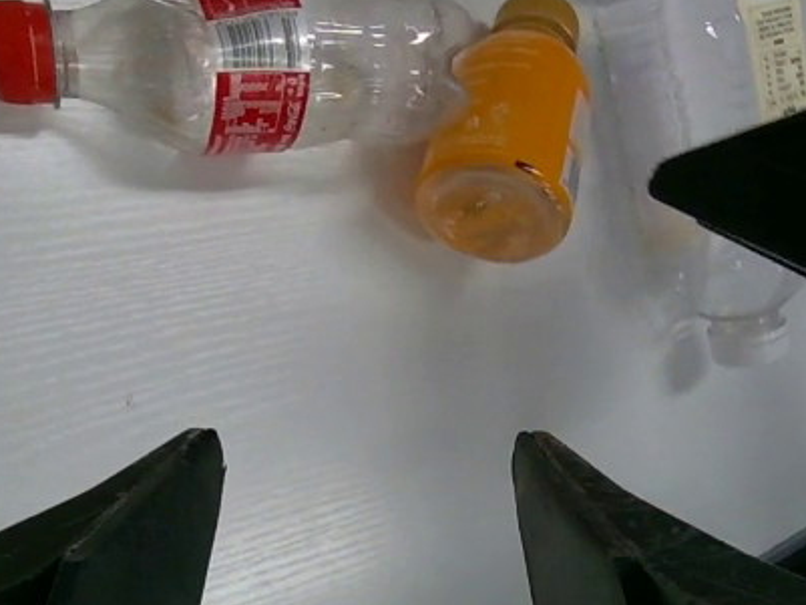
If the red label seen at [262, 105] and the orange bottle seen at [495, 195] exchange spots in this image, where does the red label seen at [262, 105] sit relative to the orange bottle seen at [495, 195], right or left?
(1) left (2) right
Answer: (2) right
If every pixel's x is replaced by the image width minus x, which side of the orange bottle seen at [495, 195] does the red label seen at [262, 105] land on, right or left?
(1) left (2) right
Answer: (2) right
